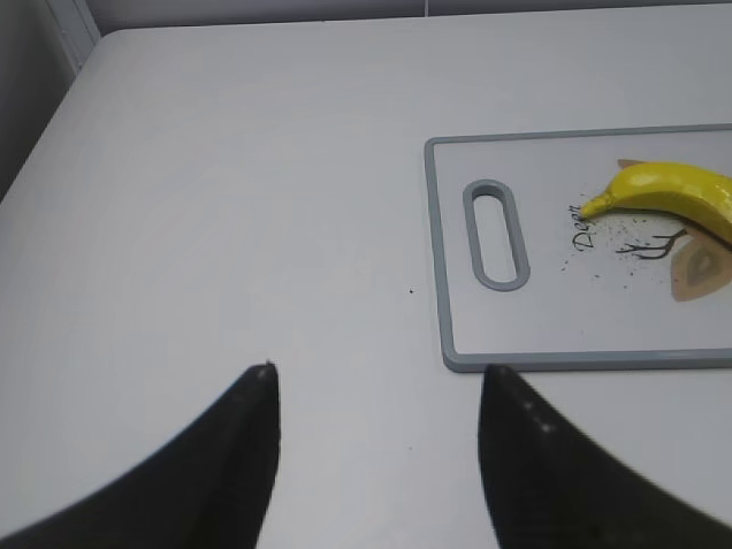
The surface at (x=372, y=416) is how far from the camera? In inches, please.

approximately 14.0 inches

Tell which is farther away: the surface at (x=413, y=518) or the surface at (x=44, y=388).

the surface at (x=44, y=388)

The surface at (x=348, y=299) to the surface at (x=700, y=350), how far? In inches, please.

approximately 9.2 inches

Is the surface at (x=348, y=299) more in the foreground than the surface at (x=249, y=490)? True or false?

false

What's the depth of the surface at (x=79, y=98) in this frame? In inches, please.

approximately 22.8 inches

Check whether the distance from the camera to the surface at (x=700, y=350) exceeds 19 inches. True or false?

false

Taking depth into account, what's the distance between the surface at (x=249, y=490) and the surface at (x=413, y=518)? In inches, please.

approximately 9.6 inches

